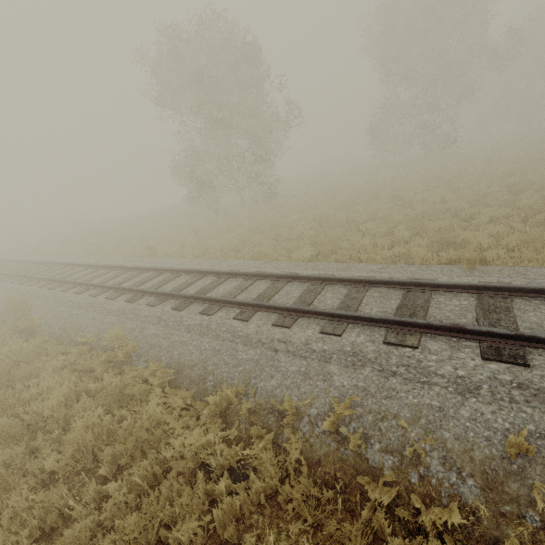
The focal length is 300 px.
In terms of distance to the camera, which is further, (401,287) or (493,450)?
(401,287)

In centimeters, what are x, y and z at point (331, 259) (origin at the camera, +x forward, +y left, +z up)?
(1003, -201, 46)

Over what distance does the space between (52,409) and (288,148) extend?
3161 centimetres

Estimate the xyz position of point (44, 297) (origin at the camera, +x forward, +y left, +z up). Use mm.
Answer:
(11540, 8691, -966)

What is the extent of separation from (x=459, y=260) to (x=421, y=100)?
2122 centimetres

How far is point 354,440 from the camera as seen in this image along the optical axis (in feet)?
12.3

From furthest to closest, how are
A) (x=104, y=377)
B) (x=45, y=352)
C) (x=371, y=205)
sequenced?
(x=371, y=205) → (x=45, y=352) → (x=104, y=377)

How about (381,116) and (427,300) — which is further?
(381,116)

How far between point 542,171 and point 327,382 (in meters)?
17.4

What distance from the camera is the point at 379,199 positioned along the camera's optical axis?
16.9 m

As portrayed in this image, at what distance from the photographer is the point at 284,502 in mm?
3617

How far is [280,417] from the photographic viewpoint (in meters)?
4.46

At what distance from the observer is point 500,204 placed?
1204cm

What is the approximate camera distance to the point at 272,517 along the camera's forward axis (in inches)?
142

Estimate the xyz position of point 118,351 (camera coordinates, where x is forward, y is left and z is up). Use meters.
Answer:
(6.55, 3.35, -1.72)

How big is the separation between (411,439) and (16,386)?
807 centimetres

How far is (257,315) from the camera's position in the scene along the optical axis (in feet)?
22.2

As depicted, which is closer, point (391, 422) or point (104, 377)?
point (391, 422)

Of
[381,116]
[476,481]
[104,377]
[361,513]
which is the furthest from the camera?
[381,116]

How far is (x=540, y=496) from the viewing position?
2.75m
